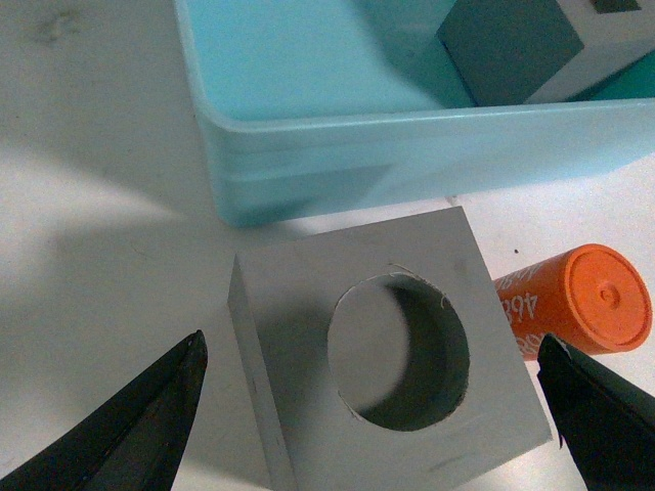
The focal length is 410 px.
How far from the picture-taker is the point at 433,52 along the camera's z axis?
0.30 meters

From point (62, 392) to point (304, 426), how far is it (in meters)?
0.12

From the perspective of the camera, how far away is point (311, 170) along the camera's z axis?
159 millimetres

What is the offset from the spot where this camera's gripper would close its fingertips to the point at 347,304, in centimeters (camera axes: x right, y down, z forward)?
(-0.2, -0.4, 3.0)

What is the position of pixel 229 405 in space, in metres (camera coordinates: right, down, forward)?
(-0.044, 0.070, 0.186)

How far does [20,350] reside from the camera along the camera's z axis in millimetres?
173

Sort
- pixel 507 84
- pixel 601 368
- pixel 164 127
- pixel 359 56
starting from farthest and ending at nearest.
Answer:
pixel 359 56 → pixel 507 84 → pixel 164 127 → pixel 601 368

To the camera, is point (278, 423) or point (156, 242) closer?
point (278, 423)

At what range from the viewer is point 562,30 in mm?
214

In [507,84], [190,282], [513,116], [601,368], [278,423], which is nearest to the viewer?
[601,368]

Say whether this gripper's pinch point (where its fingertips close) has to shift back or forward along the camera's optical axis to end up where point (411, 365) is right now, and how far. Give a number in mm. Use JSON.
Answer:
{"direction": "forward", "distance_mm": 31}

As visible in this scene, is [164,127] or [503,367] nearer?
[503,367]

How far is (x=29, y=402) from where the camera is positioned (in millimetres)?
167

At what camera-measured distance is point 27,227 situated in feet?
0.62

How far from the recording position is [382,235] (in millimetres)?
142

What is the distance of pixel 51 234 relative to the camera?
191 millimetres

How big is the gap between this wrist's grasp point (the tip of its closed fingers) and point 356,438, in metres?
0.04

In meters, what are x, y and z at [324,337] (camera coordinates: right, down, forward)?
(-0.001, 0.026, 0.124)

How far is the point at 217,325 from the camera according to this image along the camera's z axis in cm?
19.6

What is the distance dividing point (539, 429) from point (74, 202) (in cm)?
22.0

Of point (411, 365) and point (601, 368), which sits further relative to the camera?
point (411, 365)

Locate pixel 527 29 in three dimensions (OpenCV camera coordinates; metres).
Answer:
(0.114, -0.127, 0.231)

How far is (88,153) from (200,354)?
0.16 meters

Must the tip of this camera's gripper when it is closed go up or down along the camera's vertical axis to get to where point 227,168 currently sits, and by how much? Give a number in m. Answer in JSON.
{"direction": "up", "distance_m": 0.051}

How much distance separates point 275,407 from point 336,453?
0.02 m

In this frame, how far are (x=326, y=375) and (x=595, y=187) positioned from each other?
10.85 inches

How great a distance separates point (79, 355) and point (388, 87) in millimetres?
237
